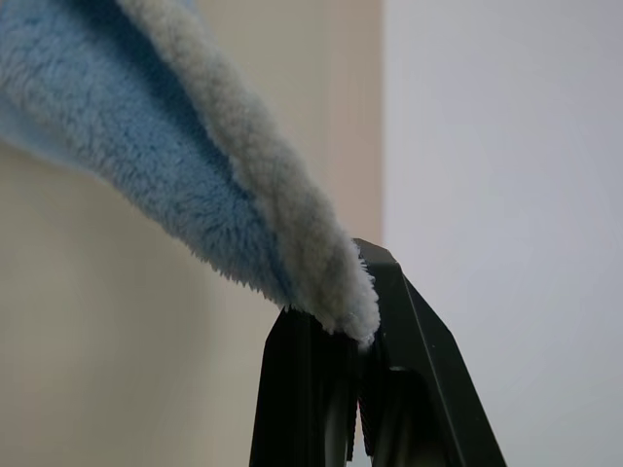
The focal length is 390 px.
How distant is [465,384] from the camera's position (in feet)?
0.199

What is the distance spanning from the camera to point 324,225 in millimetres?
63

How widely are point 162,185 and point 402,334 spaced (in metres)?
0.048

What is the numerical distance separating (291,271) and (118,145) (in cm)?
3.7

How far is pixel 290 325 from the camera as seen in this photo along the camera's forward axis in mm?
61

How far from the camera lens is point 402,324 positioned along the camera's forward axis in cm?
6.5

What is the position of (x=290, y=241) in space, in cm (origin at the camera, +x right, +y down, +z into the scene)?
(-0.3, 0.1, 6.2)

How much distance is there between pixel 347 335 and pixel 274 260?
0.017m

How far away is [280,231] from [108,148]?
34mm

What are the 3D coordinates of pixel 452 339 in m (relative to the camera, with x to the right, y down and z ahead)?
(0.025, 0.018, 0.065)

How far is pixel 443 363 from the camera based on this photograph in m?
0.062

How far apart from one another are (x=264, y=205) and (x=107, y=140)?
3.0 centimetres

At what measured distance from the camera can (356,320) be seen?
62mm

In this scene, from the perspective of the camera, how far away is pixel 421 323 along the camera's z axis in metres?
0.066

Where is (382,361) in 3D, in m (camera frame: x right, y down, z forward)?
(0.012, 0.020, 0.061)

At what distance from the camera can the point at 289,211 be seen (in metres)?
0.062

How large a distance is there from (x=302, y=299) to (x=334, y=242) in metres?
0.011

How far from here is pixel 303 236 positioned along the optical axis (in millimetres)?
62
